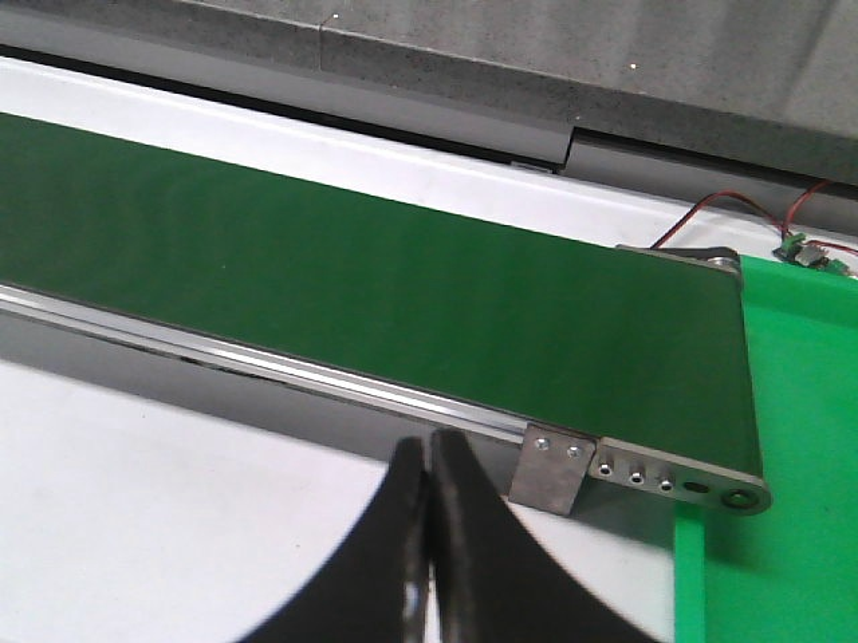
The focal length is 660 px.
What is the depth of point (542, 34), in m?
0.575
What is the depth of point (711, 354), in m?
0.355
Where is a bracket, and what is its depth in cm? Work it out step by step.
Pixel: (553, 472)
Endpoints: (518, 461), (583, 478)
Span in pixels = sqrt((583 - 518)^2 + (478 - 461)^2) = 67 px
Physical span ≈ 3.3 cm
Distance = focal length * physical span / span in pixels = 660 * 3.3 / 67 = 32.5 cm
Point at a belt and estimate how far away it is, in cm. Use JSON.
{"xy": [337, 281], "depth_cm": 37.1}
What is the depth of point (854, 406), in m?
0.422
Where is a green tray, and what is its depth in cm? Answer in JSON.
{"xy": [791, 444], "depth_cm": 39.8}
